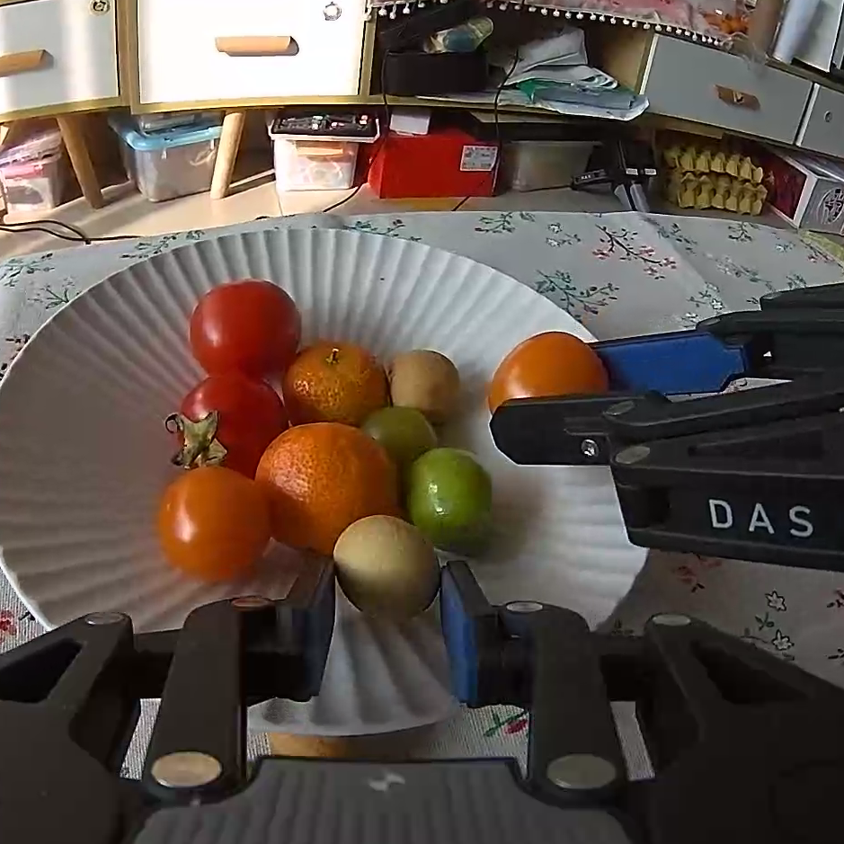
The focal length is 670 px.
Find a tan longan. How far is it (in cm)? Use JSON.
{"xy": [386, 567], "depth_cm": 14.6}
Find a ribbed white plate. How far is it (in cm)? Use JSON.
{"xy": [63, 392], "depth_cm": 20.1}
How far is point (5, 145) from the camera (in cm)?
94.9
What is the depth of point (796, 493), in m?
0.088
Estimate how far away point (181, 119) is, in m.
1.046
